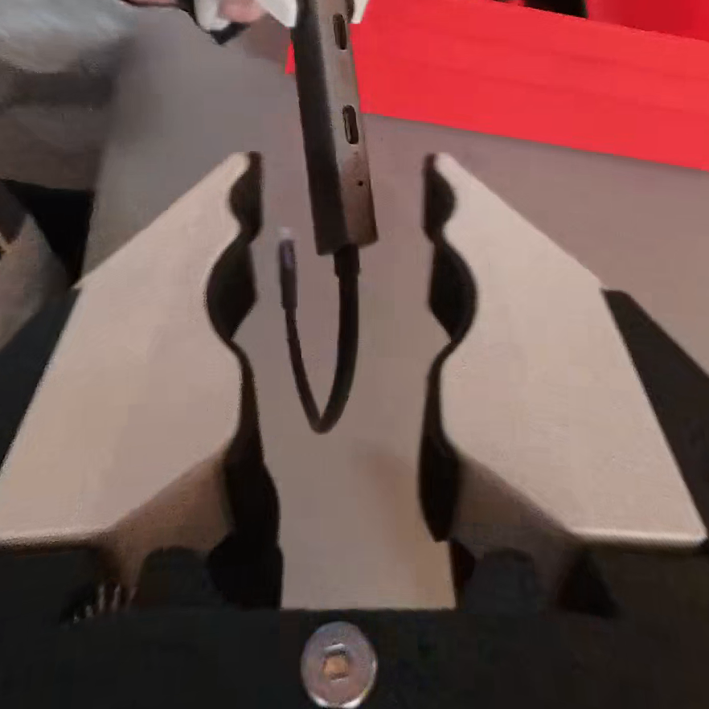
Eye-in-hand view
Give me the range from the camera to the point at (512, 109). ~34.4cm
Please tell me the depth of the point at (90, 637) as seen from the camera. ~5.8cm
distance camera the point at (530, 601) ~6.4cm
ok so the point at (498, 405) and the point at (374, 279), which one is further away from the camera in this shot the point at (374, 279)
